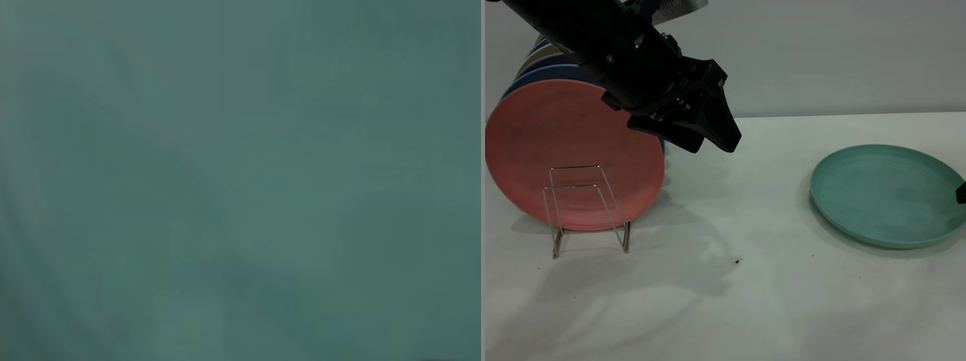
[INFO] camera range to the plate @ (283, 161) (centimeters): 19.9
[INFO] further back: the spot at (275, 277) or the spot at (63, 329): spot at (63, 329)
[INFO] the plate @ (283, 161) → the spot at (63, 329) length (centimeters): 9.0
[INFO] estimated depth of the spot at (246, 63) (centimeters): 20.0
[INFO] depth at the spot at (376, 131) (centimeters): 18.3
